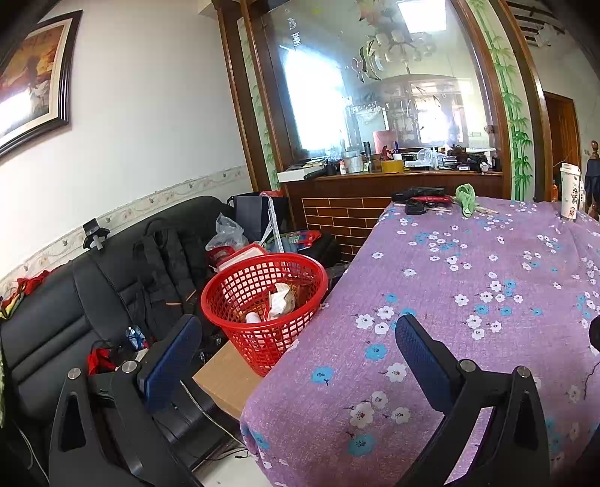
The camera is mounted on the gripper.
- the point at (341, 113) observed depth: 112.7 cm
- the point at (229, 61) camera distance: 115.2 cm
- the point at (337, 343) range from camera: 25.9 cm
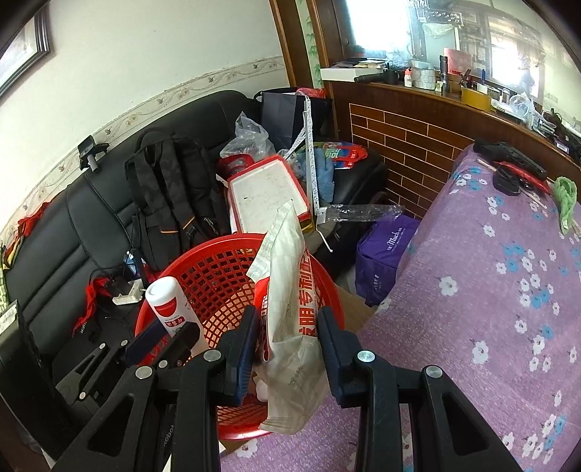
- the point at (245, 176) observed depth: 79.2 cm
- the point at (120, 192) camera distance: 73.6 cm
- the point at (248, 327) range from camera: 9.4 cm
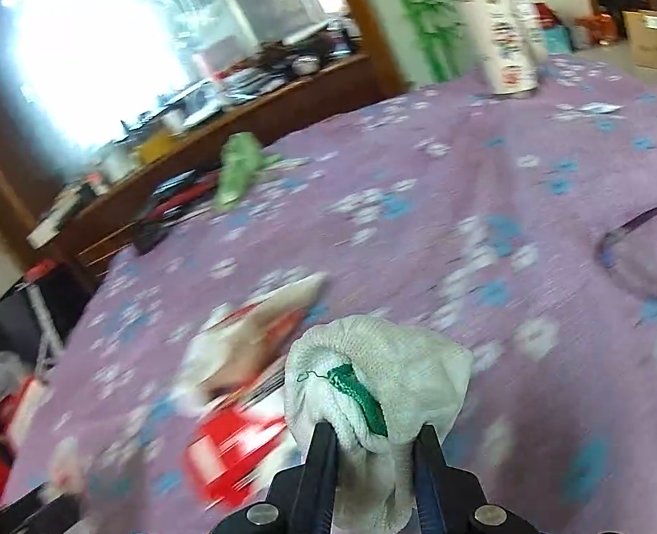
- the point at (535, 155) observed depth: 34.4 cm
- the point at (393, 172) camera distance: 44.8 cm
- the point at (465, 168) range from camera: 38.5 cm
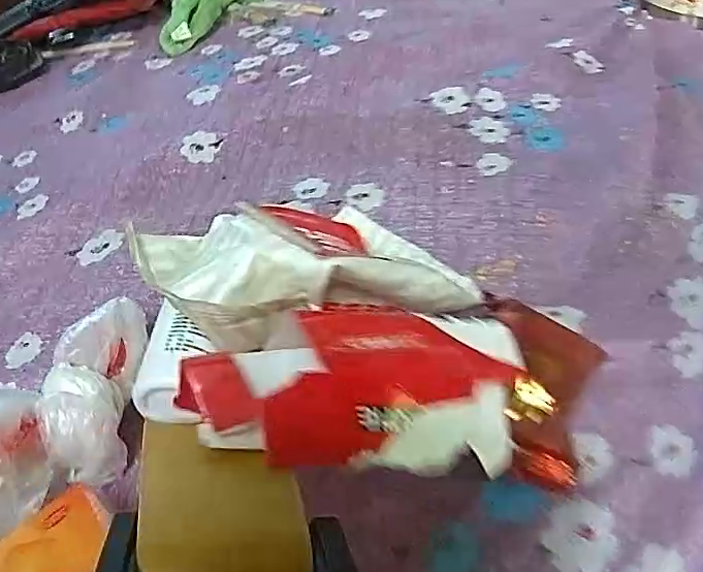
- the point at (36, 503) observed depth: 16.9 cm
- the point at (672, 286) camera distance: 24.1 cm
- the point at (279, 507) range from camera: 11.2 cm
